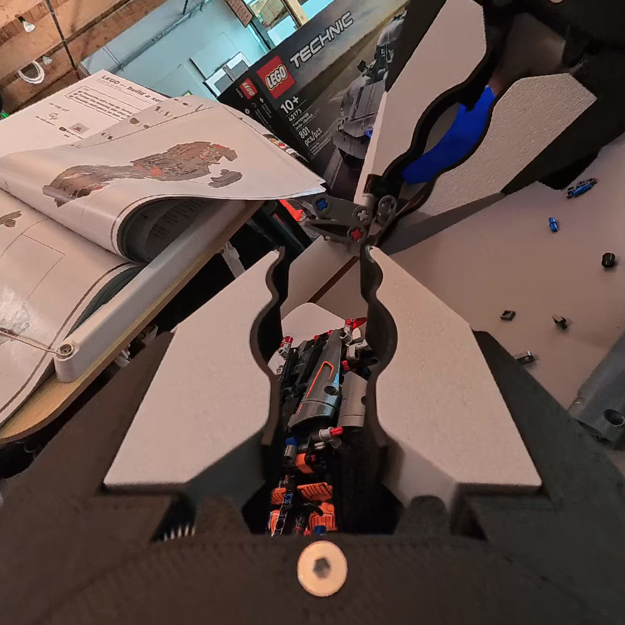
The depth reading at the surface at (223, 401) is 3 in.
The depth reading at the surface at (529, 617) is 2 in.
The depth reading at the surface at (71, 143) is 16 in.
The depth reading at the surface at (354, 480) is 10 in.
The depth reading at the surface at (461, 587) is 2 in.
